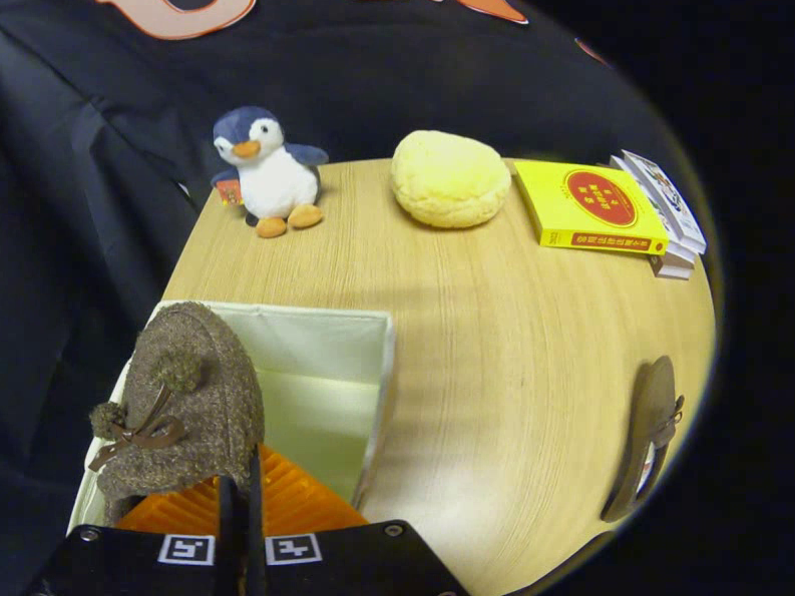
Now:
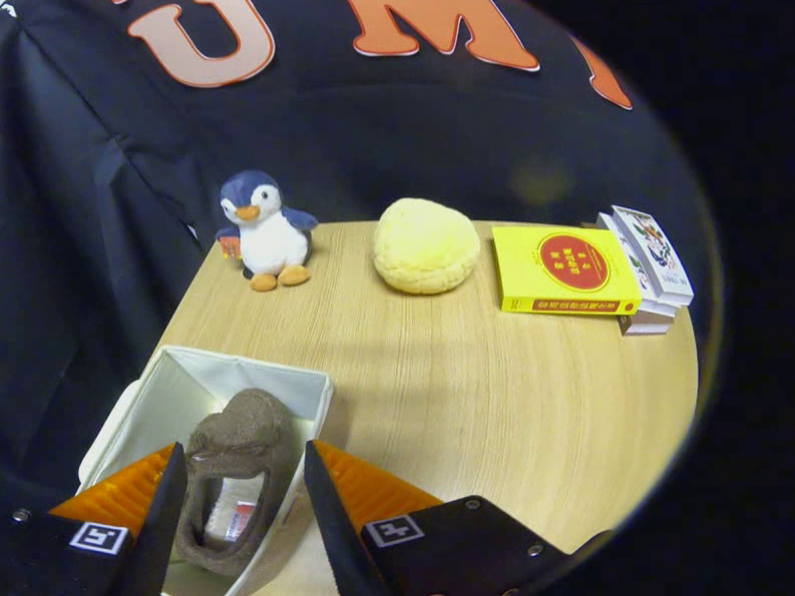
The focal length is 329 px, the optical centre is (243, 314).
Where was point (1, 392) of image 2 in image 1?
out of view
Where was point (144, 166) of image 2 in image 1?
[125, 126]
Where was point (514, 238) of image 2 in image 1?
[539, 173]
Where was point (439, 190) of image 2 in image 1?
[449, 126]
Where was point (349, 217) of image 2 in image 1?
[354, 159]
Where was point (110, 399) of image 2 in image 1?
[111, 377]
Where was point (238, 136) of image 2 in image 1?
[222, 83]
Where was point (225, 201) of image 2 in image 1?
[219, 140]
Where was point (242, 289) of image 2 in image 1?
[247, 238]
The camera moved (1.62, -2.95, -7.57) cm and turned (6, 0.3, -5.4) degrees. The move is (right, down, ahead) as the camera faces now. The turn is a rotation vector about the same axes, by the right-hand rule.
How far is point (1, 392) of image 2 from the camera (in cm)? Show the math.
Match in image 1: out of view, so can't triangulate
Depth ≈ 57.3 cm
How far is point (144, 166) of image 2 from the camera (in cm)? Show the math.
Match in image 1: (125, 126)
Lens distortion: too large to triangulate
Depth ≈ 82.2 cm
